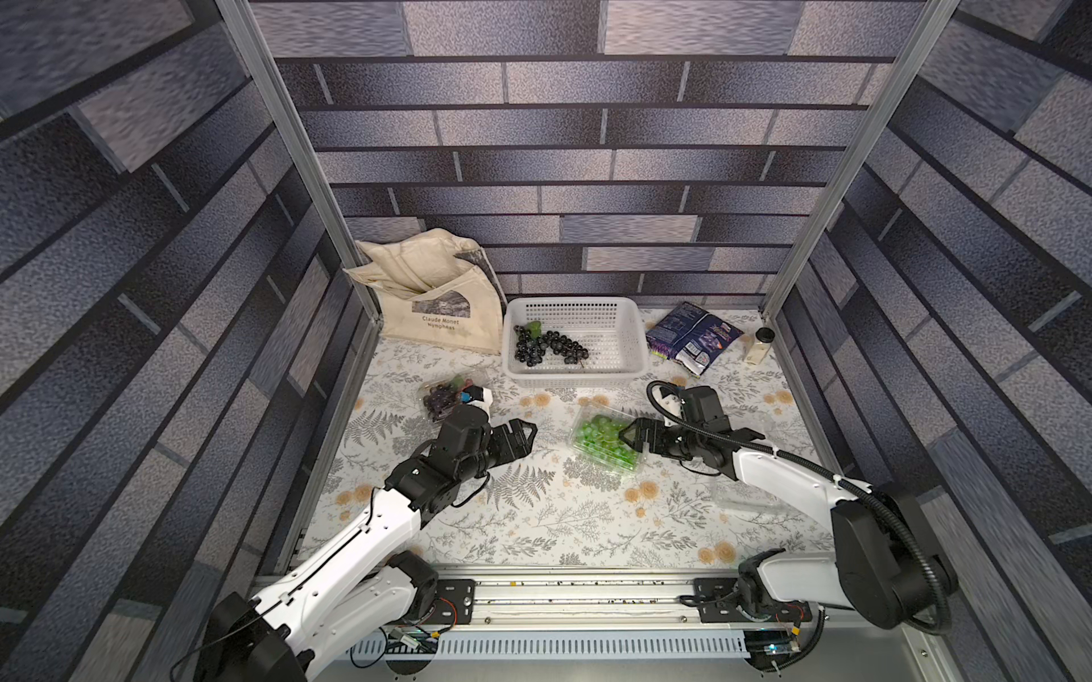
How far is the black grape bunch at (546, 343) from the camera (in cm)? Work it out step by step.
Edge pixels: (514, 343), (579, 343)
Physical size ≈ 17.6 cm
Size in pixels = 579 - 514 = 65 px
Focal length ≈ 410 px
Depth = focal length * physical size / size in pixels = 410 * 17.6 / 65 = 111.0 cm
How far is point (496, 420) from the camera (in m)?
1.004
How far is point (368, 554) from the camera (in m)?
0.482
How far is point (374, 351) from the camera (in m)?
1.148
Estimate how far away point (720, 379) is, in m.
1.079
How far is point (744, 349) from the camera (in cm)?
112.5
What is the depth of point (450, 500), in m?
0.595
